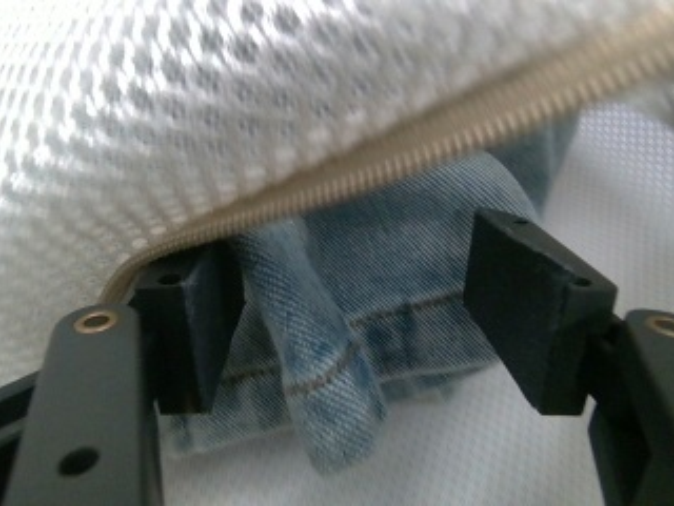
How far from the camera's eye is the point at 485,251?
0.10 metres

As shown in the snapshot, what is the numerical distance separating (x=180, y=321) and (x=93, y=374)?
1.8 centimetres

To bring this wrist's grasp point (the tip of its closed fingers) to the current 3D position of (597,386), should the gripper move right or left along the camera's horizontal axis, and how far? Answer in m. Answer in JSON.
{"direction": "right", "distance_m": 0.036}

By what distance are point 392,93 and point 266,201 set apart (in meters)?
0.03

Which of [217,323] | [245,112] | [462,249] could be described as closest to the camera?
[245,112]

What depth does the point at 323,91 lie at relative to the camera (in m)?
0.07

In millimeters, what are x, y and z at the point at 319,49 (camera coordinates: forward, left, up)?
(74, 3, 33)

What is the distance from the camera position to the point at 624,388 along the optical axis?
0.07 metres

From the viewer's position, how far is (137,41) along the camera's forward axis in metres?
0.07

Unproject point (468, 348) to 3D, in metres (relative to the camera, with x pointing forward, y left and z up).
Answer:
(0.136, -0.039, -0.028)

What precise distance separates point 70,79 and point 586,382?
10.1 cm

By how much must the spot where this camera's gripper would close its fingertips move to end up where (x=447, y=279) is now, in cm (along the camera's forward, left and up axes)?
(2.5, -2.6, -0.6)

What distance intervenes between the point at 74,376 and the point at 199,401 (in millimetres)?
26

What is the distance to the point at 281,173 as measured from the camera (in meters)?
0.07

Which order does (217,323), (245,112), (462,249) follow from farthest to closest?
(462,249), (217,323), (245,112)

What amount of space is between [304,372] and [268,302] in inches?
0.71

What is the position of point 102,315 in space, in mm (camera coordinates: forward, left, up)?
(73, 38, -10)

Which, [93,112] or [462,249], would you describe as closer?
[93,112]

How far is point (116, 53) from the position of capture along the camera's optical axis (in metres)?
0.07

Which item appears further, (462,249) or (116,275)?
(462,249)

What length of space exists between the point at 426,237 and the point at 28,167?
0.333 ft

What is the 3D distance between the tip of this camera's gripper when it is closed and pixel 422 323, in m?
0.04

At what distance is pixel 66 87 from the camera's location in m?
0.07

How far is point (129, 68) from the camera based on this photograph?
0.07 metres

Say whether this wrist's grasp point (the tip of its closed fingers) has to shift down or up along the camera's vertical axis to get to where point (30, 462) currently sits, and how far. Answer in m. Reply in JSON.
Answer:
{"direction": "down", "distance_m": 0.020}

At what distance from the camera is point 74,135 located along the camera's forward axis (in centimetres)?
7.4
